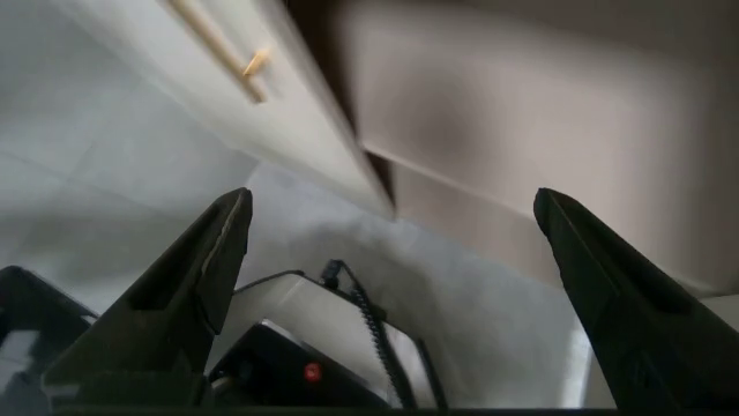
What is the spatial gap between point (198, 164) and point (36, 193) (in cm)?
27.5

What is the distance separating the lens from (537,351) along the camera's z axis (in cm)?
70.0

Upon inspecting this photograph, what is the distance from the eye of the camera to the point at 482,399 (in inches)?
28.15

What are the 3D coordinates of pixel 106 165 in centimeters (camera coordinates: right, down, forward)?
(-43.6, -7.3, 63.0)

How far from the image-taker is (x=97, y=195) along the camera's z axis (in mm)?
640

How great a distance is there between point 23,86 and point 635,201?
0.74 meters

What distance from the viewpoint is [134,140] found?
651mm

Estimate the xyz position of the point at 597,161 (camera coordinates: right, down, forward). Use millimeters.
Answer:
(241, -51, 397)

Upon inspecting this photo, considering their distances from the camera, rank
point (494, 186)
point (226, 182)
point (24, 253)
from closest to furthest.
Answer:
point (494, 186)
point (24, 253)
point (226, 182)

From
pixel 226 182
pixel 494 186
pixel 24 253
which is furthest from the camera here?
pixel 226 182

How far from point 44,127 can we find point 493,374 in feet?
2.75

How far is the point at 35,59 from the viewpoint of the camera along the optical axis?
1.618 ft

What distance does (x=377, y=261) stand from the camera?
2.761ft

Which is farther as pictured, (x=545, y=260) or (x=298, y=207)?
(x=298, y=207)

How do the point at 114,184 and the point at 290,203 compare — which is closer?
the point at 114,184

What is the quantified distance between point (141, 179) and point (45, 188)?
0.484 feet

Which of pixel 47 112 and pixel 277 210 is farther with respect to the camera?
pixel 277 210

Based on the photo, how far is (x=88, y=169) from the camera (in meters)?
0.61

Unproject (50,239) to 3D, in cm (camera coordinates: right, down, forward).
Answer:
(-51.4, 4.9, 61.1)

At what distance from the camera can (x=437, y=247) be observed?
79.8 centimetres

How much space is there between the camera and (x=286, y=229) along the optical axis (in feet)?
3.04

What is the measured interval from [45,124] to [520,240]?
0.75 meters

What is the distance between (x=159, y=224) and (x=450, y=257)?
0.60 m
